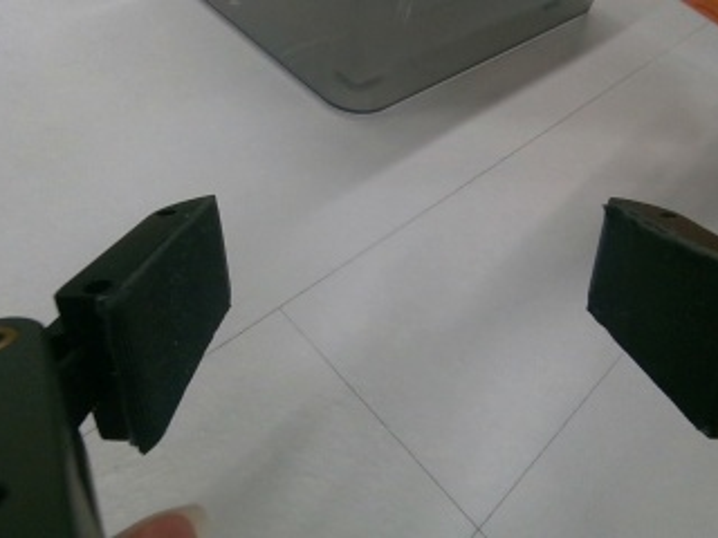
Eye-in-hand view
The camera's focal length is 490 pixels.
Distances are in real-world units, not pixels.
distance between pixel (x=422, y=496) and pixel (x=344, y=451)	1 in.
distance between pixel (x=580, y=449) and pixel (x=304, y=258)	4 in.
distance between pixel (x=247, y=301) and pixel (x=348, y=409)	2 in.
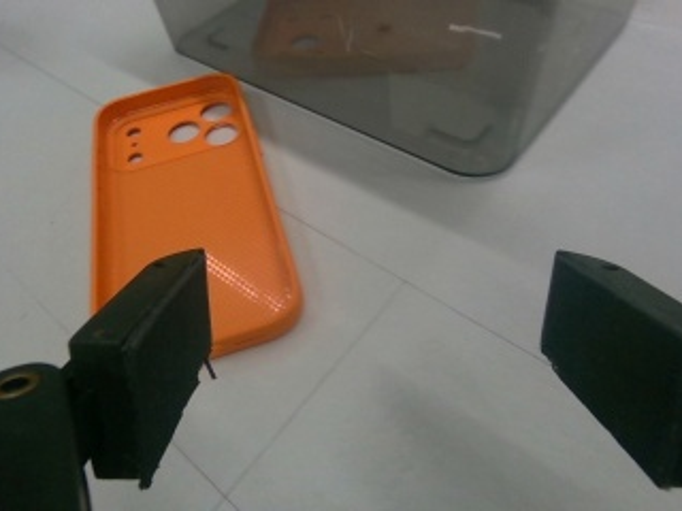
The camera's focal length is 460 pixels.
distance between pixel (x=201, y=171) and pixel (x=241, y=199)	1 in.
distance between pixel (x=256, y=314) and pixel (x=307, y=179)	3 in.
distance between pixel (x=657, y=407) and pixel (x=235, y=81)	9 in.
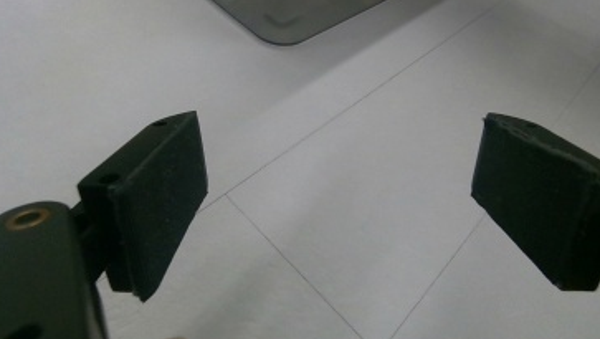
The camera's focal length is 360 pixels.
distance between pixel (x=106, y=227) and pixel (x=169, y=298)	3 in.
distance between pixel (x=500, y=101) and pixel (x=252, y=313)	8 in.
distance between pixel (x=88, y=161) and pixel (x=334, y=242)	5 in.
